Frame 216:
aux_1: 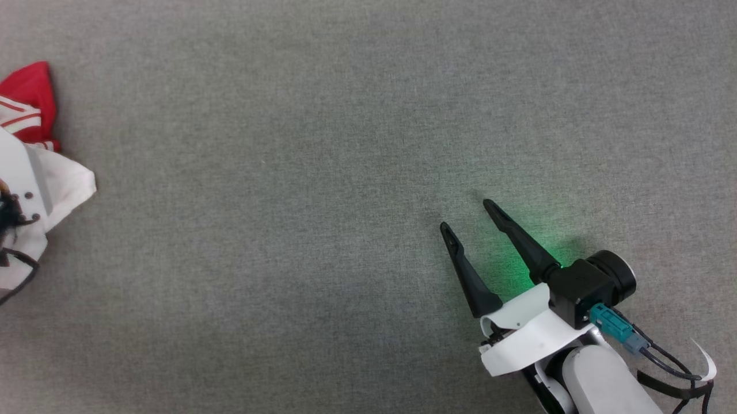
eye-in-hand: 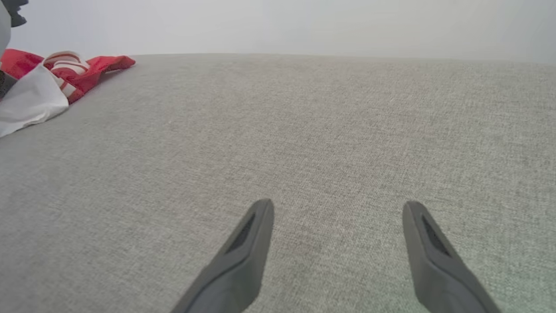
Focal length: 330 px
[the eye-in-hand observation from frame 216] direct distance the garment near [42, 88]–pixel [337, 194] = 34.0 cm
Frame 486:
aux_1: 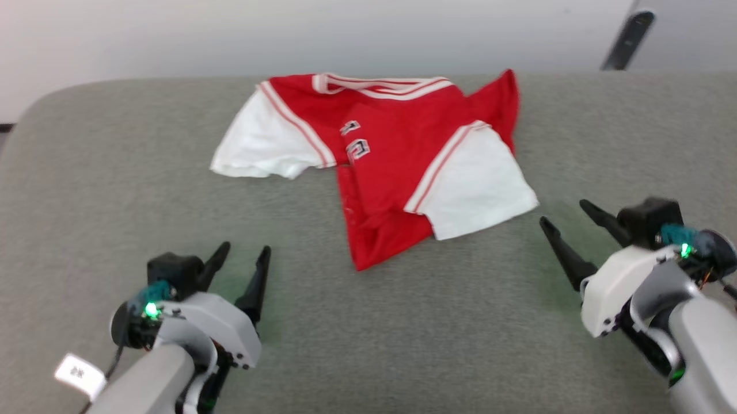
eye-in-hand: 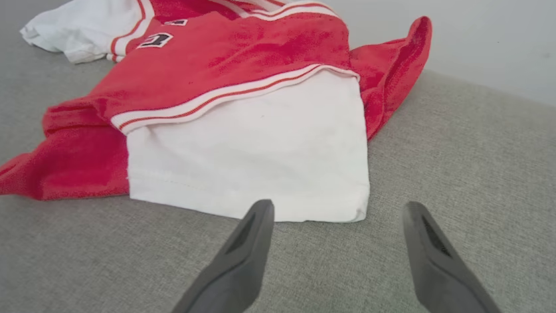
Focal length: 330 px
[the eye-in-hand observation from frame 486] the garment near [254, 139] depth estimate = 20.5 cm
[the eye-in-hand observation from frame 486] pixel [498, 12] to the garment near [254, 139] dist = 39.3 cm
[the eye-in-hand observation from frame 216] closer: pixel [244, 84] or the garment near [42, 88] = pixel [244, 84]
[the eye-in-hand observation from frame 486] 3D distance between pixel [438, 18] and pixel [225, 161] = 39.9 cm
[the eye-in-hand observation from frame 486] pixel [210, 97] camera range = 22.7 cm
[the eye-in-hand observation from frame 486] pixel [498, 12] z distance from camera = 39.0 cm
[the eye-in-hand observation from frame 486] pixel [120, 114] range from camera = 21.0 cm
